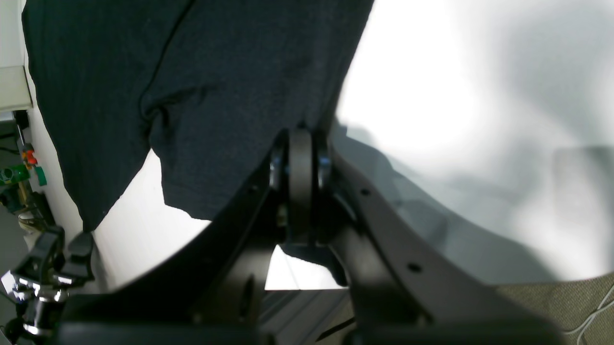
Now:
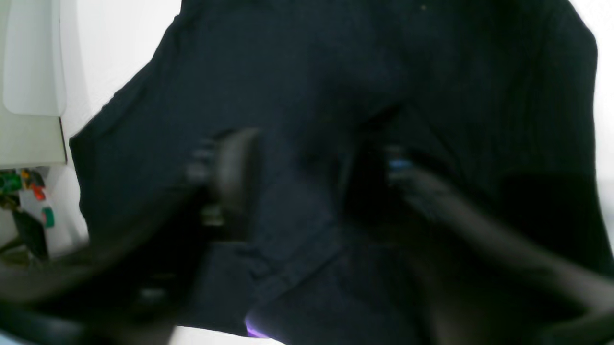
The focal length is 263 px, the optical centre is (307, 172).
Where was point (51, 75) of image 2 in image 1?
out of view
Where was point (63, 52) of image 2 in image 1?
out of view
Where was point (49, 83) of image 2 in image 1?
out of view
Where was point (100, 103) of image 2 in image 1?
out of view
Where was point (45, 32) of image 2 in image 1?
out of view
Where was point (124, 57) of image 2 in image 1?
out of view
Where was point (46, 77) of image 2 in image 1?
out of view
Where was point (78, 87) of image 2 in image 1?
out of view
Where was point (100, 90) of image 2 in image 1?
out of view
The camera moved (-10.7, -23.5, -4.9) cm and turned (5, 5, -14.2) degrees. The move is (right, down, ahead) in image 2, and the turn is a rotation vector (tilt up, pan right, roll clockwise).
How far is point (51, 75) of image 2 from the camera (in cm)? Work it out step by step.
Match in image 1: out of view, so can't triangulate
Estimated depth ≈ 50.6 cm
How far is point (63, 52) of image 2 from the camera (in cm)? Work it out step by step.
Match in image 1: out of view, so can't triangulate
Estimated depth ≈ 48.5 cm
